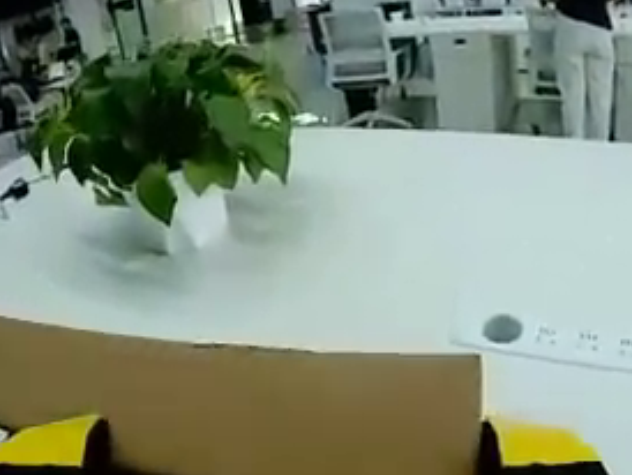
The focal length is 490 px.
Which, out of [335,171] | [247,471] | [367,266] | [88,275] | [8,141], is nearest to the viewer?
[247,471]

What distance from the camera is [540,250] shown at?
0.54 meters

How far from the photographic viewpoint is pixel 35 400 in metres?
0.12

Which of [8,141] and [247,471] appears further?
[8,141]

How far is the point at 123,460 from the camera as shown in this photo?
0.10m

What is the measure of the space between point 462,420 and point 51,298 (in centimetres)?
66.0

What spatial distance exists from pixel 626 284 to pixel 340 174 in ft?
1.72

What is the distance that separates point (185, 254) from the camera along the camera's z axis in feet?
2.23

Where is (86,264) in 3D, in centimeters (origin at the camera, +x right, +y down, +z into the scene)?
(-35.7, 4.5, 70.0)

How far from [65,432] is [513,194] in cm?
69.1

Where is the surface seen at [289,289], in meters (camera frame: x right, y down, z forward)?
(-0.031, 0.060, 0.564)

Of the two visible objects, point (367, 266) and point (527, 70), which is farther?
point (527, 70)

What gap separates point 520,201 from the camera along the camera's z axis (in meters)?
0.66

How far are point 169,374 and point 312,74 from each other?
480.2 cm

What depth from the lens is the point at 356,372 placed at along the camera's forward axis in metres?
0.11

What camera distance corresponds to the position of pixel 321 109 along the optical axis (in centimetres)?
418.6

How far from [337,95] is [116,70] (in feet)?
11.59

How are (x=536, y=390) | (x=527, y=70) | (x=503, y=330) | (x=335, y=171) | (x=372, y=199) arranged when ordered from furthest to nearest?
(x=527, y=70)
(x=335, y=171)
(x=372, y=199)
(x=503, y=330)
(x=536, y=390)

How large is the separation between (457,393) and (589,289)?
0.45 meters

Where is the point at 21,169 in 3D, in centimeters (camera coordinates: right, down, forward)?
(-94.3, -21.0, 134.8)

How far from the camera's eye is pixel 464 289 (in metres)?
0.51

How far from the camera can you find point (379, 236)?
0.64m
